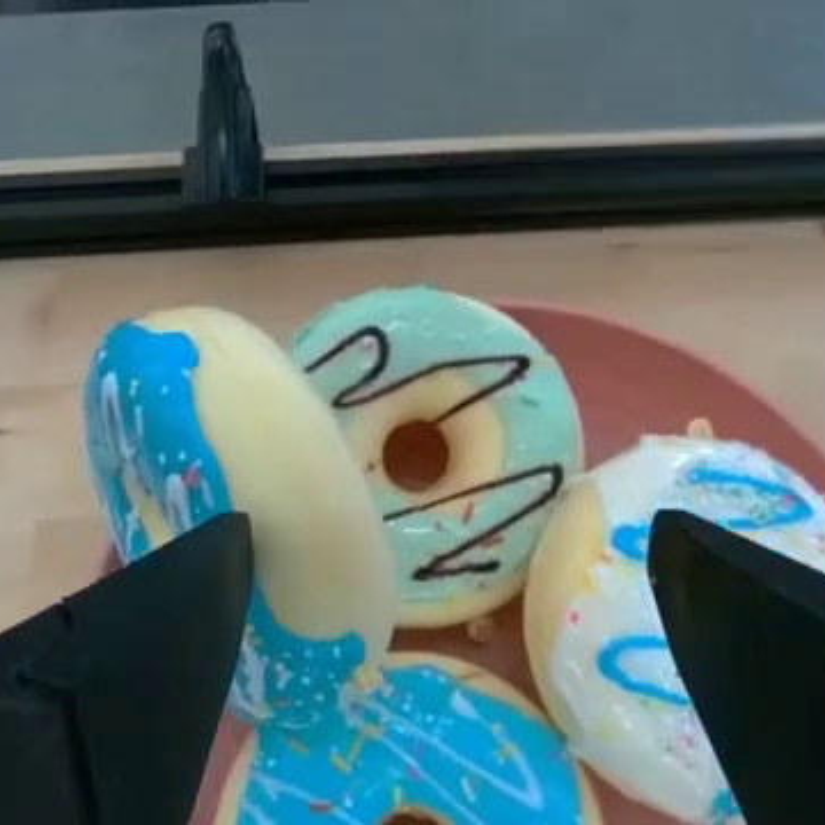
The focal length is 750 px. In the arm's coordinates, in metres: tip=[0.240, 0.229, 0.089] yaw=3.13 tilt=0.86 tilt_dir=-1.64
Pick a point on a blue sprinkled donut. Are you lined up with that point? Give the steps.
Blue sprinkled donut: at (395, 757)
Going straight down, the gripper lands at: (418, 648)
Error right in the image ≈ -0.005 m
Error up in the image ≈ -0.023 m
Image right, in the arm's axes = (cos(yaw), sin(yaw)) = (cos(3.13), sin(3.13)) = (-1.000, 0.012)
Image up, in the arm's axes = (-sin(yaw), cos(yaw)) = (-0.012, -1.000)
Move = error right · image right + error up · image up = -0.005 · (-1.000, 0.012) + (-0.023) · (-0.012, -1.000) = (0.005, 0.023) m
Target = tip + move = (0.240, 0.229) + (0.005, 0.023) = (0.245, 0.252) m
Distance to move = √(0.005² + 0.023²) = 0.024 m
Lined up (within 0.02 m)? 0.024 ≥ 0.02, so no
